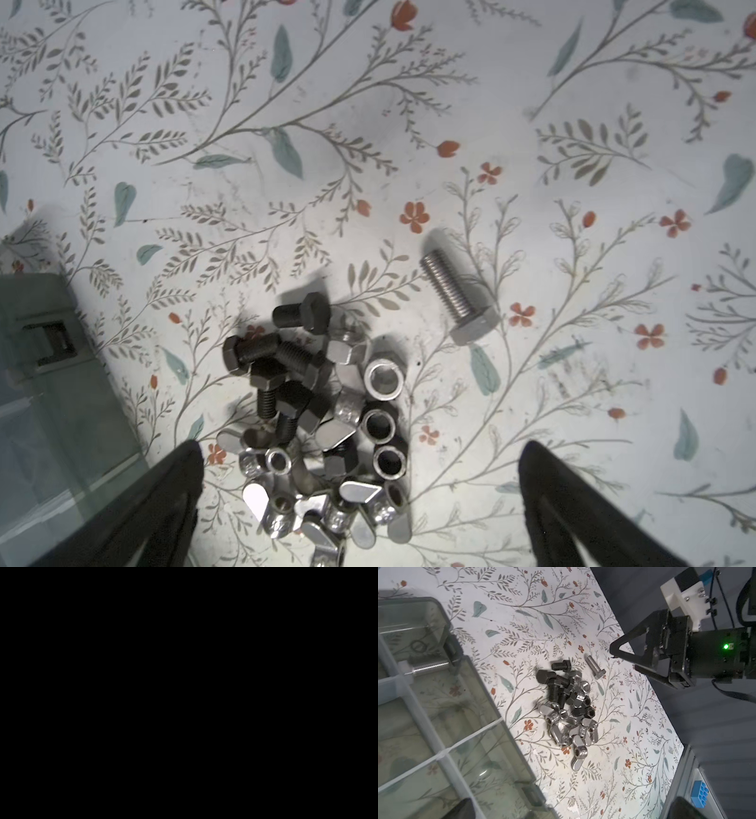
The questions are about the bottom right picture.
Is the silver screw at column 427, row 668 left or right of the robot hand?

Left

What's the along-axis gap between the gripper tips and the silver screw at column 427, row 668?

15.5 centimeters

